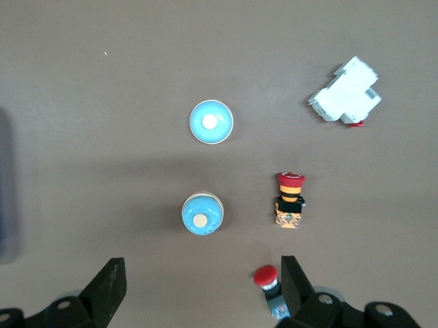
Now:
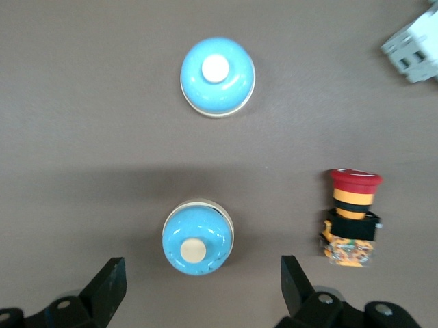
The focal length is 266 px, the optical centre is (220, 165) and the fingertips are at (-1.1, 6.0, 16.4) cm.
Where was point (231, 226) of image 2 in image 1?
[221, 207]
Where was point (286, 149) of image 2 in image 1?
[252, 161]
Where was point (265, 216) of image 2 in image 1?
[242, 201]
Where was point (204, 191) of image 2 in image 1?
[205, 187]
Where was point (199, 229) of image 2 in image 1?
[203, 209]
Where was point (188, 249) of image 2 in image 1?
[197, 220]
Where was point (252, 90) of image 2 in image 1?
[231, 129]
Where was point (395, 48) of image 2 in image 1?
[313, 103]
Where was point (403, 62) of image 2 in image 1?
[318, 110]
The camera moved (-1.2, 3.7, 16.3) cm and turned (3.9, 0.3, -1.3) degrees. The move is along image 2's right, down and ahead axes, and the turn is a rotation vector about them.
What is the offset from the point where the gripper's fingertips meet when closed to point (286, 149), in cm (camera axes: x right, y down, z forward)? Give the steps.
In image 1: (252, 161)
Lens distortion: small
Corrected for the turn = (252, 161) rotated by (-3.9, -0.3, 1.3) degrees = (251, 180)
Disparity in x = 251 - 286 = -35 px
Pixels from centre = 251 - 220 = 31 px
Depth = (focal length × move right - pixels from centre × move ahead) / disparity = (266 × (-1.2) - 31 × 16.3) / (-35) = (-319.2 - 505.3) / (-35) = -824.5 / (-35) = 23.6 cm
Right of the camera = (x - centre x) × depth / focal length = (286 - 220) × 23.6 / 266 = 5.9 cm
Down from the camera = (y - centre y) × depth / focal length = (149 - 165) × 23.6 / 266 = -1.4 cm
Offset = (right, down, depth) - fingertips = (5.9, -1.4, 23.6) - (-1.1, 6.0, 16.4) = (7.0, -7.4, 7.2) cm
Between the fingers? no
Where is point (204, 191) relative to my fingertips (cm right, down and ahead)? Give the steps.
In image 1: (205, 187)
Lens distortion: small
Corrected for the turn = (205, 187) rotated by (-3.9, -0.3, 1.3) degrees = (203, 205)
Disparity in y = 205 - 191 = 14 px
Pixels from centre = 205 - 165 = 40 px
Depth = (focal length × move down - pixels from centre × move ahead) / disparity = (266 × 3.7 - 40 × 16.3) / 14 = (984.2 - 652) / 14 = 332.2 / 14 = 23.7 cm
Right of the camera = (x - centre x) × depth / focal length = (204 - 220) × 23.7 / 266 = -1.4 cm
Down from the camera = (y - centre y) × depth / focal length = (191 - 165) × 23.7 / 266 = 2.3 cm
Offset = (right, down, depth) - fingertips = (-1.4, 2.3, 23.7) - (-1.1, 6.0, 16.4) = (-0.3, -3.7, 7.3) cm
Between the fingers? no
